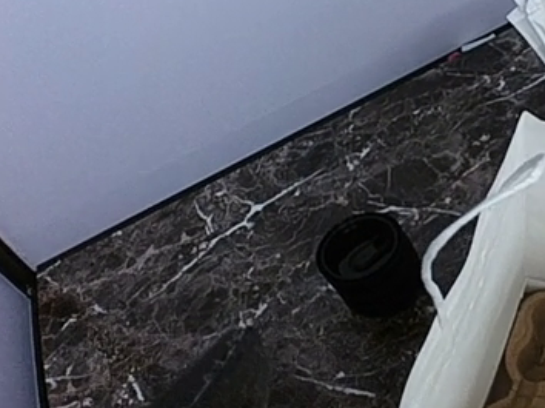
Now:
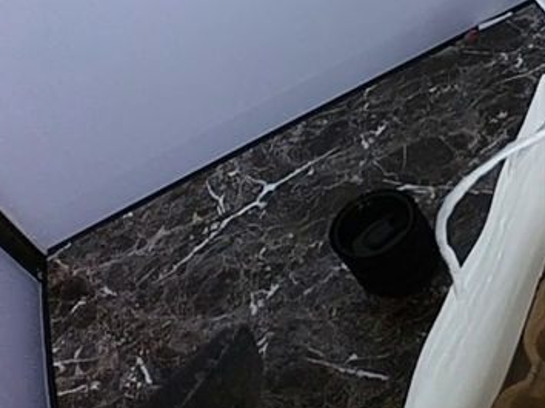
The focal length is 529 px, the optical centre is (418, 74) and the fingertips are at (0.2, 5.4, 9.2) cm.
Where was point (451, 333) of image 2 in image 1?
[436, 358]
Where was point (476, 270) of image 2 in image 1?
[459, 299]
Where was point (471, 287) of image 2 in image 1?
[454, 315]
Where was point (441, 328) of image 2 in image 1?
[426, 354]
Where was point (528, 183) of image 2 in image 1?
[508, 214]
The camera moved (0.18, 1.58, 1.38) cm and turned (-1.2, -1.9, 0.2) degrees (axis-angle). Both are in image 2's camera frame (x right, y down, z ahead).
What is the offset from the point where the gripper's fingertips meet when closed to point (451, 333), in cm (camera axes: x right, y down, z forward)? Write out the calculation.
Match in image 1: (436, 358)
Lens distortion: too large to triangulate
Depth by eye ≈ 21.0 cm
Right of the camera ≈ 1.4 cm
Down from the camera ≈ 11.2 cm
Offset = (right, down, depth) - fingertips = (1.4, 11.2, 21.0) - (0.2, 5.4, 9.2) = (1.2, 5.8, 11.8) cm
Between the fingers? no
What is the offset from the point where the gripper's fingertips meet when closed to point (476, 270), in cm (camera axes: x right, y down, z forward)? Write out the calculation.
Match in image 1: (459, 299)
Lens distortion: too large to triangulate
Depth by eye ≈ 23.2 cm
Right of the camera ≈ 2.7 cm
Down from the camera ≈ 9.0 cm
Offset = (right, down, depth) - fingertips = (2.7, 9.0, 23.2) - (0.2, 5.4, 9.2) = (2.5, 3.6, 14.0) cm
Between the fingers? no
